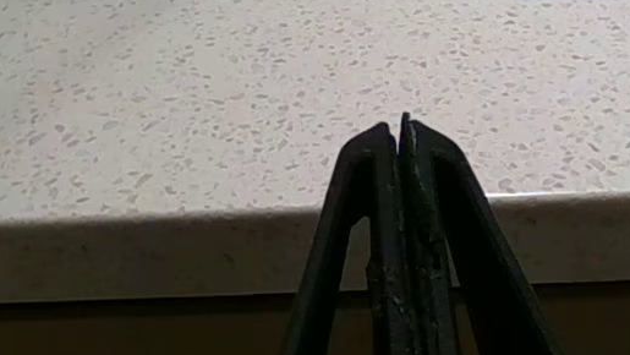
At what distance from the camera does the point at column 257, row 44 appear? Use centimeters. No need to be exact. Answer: about 33 cm
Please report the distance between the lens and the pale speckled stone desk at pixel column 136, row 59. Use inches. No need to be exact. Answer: about 13 in
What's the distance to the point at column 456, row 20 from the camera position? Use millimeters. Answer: about 326 mm
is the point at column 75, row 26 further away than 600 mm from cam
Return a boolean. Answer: false
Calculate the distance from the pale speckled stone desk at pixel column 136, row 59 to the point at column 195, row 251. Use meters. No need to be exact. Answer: about 0.11 m
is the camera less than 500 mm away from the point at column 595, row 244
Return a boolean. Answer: true
